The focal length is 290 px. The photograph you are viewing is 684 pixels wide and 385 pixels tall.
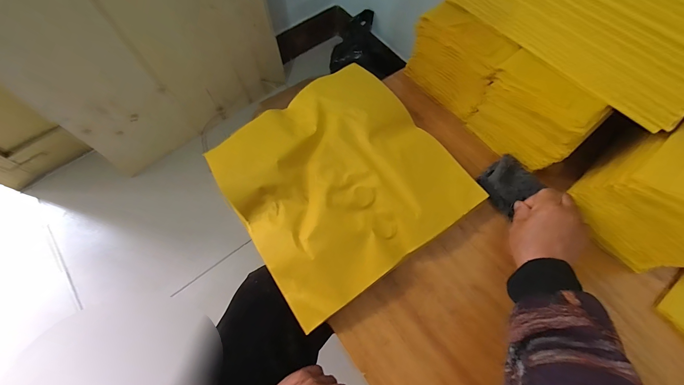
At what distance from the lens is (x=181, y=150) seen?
3.166 ft

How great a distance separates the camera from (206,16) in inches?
30.04

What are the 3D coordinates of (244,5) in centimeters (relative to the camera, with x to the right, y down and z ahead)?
(-27.0, -51.4, 81.0)

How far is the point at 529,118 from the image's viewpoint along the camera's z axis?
36.8cm

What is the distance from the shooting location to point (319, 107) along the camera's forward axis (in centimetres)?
44.4

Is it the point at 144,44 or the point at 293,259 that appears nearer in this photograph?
the point at 293,259

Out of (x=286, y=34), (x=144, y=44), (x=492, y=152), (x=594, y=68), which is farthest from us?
(x=286, y=34)

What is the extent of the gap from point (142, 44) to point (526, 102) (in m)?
0.823

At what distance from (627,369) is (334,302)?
0.853 ft

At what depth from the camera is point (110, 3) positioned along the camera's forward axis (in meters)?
0.616

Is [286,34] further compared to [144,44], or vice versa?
[286,34]

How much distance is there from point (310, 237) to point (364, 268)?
7.7cm

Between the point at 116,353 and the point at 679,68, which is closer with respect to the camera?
the point at 679,68

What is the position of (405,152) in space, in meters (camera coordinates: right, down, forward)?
(0.090, -0.057, 0.414)

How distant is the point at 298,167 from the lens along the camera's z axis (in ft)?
1.335

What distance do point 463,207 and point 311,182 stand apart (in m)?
0.205

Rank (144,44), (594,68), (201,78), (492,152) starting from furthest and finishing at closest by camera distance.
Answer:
1. (201,78)
2. (144,44)
3. (492,152)
4. (594,68)

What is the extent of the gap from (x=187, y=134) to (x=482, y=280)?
932mm

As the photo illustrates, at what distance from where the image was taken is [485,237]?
0.397m

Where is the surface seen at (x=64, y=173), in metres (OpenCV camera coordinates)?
(-0.815, -0.056, 0.864)

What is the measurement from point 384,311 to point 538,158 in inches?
11.19

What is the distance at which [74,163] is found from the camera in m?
0.848

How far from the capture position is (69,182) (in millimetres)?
885
